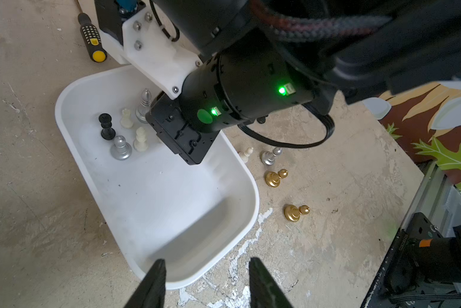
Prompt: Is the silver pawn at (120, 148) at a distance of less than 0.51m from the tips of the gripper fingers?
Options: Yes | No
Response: Yes

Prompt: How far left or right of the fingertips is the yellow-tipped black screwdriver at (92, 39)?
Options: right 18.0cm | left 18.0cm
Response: left 18.0cm

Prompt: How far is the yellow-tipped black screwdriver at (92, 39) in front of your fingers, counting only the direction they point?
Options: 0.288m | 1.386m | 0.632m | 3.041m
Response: 0.288m

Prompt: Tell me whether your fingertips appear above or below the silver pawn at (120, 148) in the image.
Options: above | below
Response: below

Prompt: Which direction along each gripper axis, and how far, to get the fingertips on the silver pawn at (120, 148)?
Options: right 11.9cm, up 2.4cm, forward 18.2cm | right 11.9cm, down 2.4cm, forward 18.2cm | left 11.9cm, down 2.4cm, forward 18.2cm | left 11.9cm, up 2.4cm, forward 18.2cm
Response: left 11.9cm, down 2.4cm, forward 18.2cm

